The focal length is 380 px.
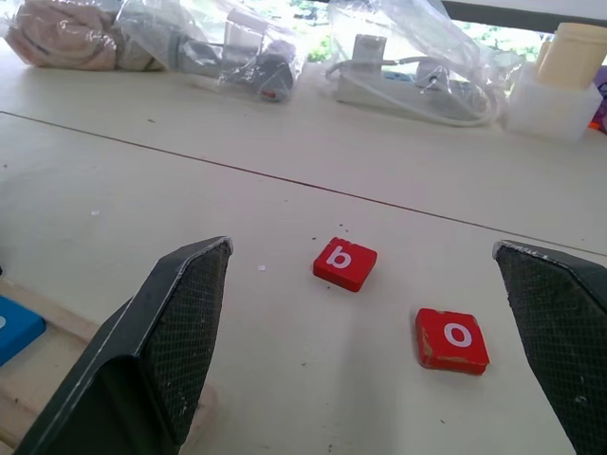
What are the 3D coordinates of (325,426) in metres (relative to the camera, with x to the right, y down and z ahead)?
(0.010, 0.077, 0.144)

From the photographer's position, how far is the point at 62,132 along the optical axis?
1.079 ft

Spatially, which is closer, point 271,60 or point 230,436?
point 230,436

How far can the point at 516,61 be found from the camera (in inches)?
16.46

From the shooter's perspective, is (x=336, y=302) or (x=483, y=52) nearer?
(x=336, y=302)

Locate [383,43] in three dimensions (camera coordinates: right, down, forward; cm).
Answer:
(9.1, -19.8, 39.8)

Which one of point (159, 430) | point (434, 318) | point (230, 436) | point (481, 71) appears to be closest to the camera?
point (159, 430)

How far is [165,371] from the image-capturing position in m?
0.063

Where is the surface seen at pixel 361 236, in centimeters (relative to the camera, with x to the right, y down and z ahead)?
(4.0, 0.6, 23.7)

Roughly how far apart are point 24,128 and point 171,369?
0.367 metres

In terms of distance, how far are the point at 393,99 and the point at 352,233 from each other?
23.2 centimetres

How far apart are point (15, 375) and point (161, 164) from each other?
0.182 meters

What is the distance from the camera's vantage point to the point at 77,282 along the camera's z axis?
0.190 m

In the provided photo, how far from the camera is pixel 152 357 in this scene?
0.060 m

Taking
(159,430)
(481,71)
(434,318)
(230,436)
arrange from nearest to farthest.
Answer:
(159,430)
(230,436)
(434,318)
(481,71)

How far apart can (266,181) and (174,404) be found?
0.747 ft

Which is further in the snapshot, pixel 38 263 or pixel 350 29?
pixel 350 29

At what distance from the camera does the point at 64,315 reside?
0.174 meters

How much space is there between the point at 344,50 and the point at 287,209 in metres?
0.244

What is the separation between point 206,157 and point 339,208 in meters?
0.121

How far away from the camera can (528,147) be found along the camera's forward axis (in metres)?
0.397

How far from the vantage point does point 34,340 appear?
16.4 cm

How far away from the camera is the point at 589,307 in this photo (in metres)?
0.067
